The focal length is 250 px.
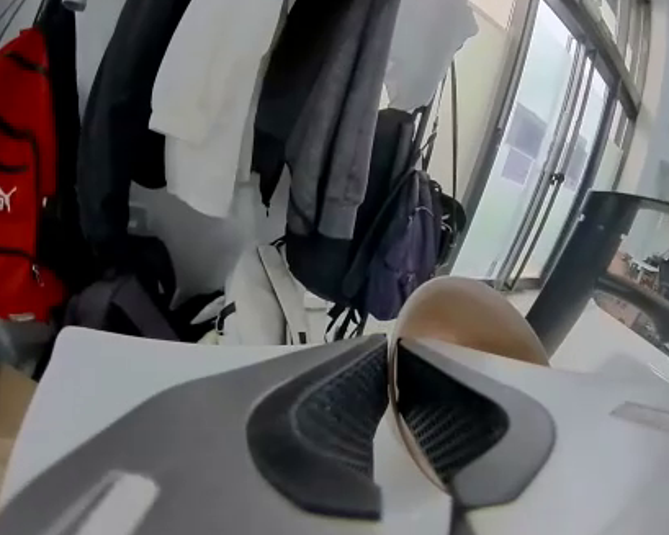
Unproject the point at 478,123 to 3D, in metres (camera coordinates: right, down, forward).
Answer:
(0.831, -0.835, 1.114)

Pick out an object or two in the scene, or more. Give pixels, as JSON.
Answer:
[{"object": "bowl", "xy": [468, 313]}]

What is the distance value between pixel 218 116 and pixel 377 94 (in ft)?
0.82

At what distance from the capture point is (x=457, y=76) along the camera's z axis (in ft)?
3.11

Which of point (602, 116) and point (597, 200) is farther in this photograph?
point (602, 116)

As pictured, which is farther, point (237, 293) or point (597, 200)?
point (237, 293)

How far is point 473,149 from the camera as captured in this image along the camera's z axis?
1202 mm

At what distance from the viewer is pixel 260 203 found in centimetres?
74.9

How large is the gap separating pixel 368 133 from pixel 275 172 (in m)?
0.36

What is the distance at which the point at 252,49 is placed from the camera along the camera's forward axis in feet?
0.82

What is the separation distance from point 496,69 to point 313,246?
1.51m

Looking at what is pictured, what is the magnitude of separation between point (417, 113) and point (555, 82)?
1.75m

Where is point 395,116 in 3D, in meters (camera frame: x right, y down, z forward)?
(0.134, -0.356, 0.498)

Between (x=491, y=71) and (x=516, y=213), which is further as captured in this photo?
(x=516, y=213)

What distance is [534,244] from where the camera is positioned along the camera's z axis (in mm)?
1748

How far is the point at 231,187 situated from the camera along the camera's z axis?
0.39m

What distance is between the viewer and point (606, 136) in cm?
130.8

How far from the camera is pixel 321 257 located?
0.60 metres
